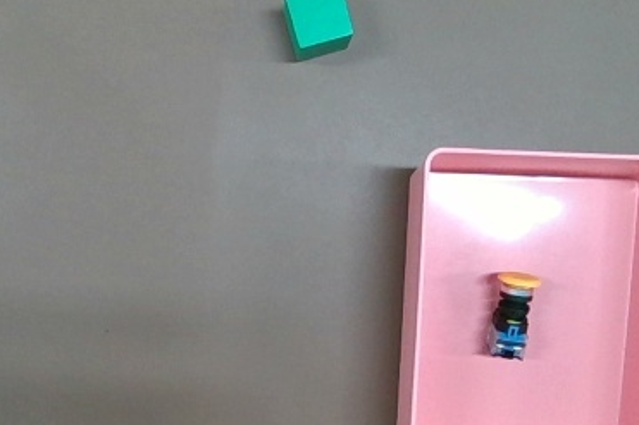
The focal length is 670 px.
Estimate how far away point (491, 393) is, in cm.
66.4
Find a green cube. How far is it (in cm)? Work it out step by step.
Location: (317, 14)
Opposite edges: (287, 27), (347, 12)
Size in the image = sqrt((347 - 287)^2 + (27 - 12)^2) = 62 px
Actual size ≈ 5.3 cm
Distance from the camera = focal length * actual size / size in the image = 670 * 5.3 / 62 = 57.3 cm
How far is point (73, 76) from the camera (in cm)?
62.9
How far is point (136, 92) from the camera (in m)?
0.630
